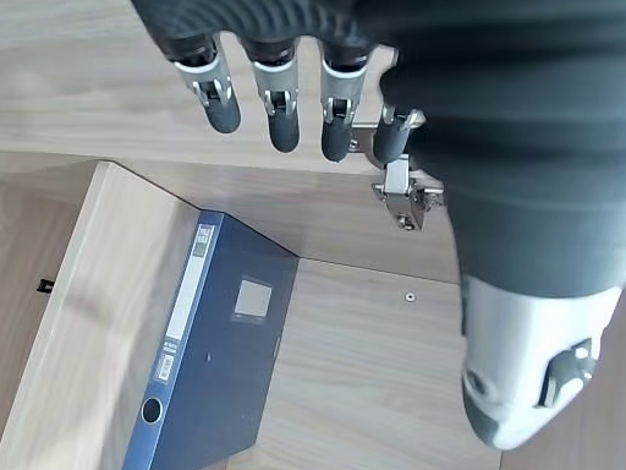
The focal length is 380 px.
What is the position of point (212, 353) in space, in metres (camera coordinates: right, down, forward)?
(-0.116, 0.136, 0.433)

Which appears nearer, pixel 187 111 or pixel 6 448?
pixel 187 111

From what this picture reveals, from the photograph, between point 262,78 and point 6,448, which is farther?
point 6,448

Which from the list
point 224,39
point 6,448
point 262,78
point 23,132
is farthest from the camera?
point 23,132

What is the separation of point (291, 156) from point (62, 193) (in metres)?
0.452

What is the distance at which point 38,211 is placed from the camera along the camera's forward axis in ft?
2.028

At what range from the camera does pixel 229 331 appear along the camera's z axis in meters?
0.459

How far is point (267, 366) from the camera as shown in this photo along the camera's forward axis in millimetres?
556

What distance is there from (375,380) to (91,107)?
459mm

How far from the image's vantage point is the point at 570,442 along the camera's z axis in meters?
0.234

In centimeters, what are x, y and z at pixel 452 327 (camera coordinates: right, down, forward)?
(18.8, 12.4, 51.2)

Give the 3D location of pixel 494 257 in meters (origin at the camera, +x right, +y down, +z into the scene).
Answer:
(0.031, 0.004, 0.066)

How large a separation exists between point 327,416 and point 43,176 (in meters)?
0.479

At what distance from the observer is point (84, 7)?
0.644 feet

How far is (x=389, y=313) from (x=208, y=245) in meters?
0.279

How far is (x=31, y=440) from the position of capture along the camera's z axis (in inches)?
11.66

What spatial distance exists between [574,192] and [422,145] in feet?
0.076

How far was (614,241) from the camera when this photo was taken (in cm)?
5.7

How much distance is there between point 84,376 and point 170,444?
0.122 meters

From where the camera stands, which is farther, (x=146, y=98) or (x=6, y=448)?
(x=6, y=448)

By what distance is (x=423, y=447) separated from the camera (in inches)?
19.06

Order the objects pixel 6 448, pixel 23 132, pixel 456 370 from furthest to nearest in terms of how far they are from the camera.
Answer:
1. pixel 456 370
2. pixel 23 132
3. pixel 6 448

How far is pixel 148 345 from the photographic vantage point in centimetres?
39.3
